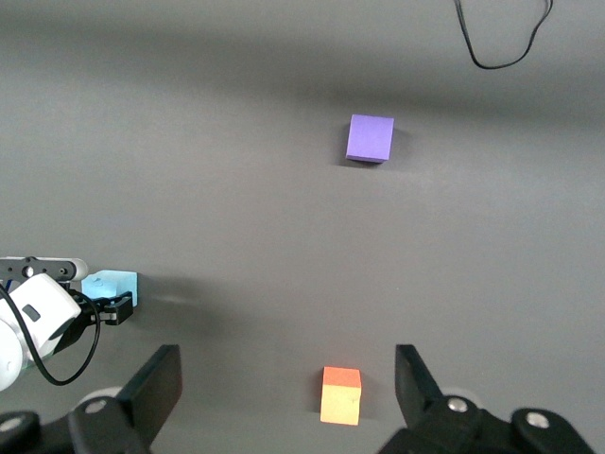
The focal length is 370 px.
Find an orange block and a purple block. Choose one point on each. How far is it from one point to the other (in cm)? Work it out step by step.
Orange block: pixel (341, 390), depth ~ 56.7 cm
Purple block: pixel (371, 132), depth ~ 53.0 cm
Offset in the image plane ~ 39.2 cm
Depth offset = 56.7 - 53.0 = 3.7 cm
Total distance = sqrt(offset in the image plane**2 + depth offset**2) = sqrt(39.2**2 + 3.7**2) = 39.4 cm
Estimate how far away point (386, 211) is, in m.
0.60
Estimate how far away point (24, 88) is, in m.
0.63
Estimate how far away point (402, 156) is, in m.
0.59
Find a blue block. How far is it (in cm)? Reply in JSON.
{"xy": [104, 284], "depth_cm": 58.4}
